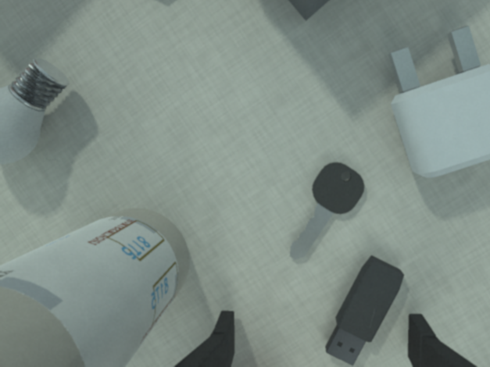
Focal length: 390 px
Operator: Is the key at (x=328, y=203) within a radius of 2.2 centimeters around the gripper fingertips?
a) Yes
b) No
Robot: b
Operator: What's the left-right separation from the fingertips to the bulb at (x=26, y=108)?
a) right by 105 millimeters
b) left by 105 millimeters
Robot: b
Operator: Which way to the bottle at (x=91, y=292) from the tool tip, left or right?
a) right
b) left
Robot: b
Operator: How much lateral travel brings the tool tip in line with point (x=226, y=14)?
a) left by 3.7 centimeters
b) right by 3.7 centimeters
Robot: a
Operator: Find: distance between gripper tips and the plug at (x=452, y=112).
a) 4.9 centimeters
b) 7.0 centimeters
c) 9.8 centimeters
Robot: c
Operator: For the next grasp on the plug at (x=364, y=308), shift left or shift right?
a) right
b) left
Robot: a
